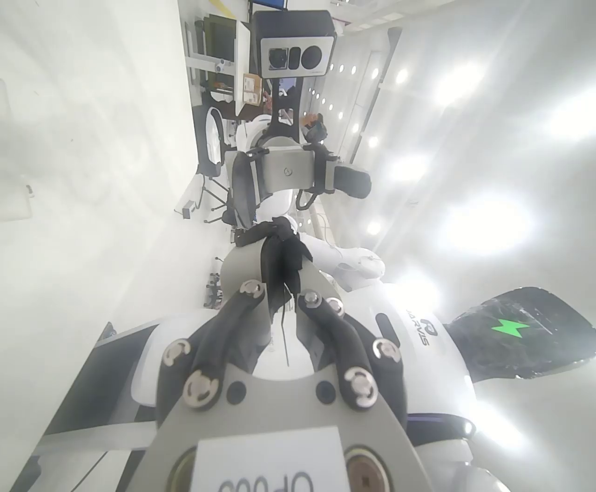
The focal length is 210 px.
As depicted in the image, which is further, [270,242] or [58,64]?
[58,64]

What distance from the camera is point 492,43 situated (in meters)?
3.263

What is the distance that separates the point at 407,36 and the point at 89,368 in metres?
7.031

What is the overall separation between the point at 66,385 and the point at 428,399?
0.508m

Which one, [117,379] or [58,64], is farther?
[117,379]

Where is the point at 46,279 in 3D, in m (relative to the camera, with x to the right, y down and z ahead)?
(-0.251, 0.036, 0.217)

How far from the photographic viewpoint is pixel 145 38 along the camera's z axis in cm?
35.8

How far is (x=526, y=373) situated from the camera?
0.413 meters

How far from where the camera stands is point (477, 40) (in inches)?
135.54

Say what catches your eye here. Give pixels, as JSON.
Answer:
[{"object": "thin black strip", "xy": [283, 317]}]

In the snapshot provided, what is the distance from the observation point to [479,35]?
3401mm

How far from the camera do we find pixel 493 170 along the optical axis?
3291 mm

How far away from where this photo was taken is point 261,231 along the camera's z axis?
13.5cm

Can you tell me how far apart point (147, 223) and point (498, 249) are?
15.092 ft

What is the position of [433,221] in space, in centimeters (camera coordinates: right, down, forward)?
(291.6, -46.5, 411.4)

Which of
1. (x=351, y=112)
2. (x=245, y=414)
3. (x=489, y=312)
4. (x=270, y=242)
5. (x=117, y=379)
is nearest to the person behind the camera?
(x=245, y=414)

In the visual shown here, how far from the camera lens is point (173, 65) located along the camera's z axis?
46.6 cm

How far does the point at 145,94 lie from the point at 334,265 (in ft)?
1.861
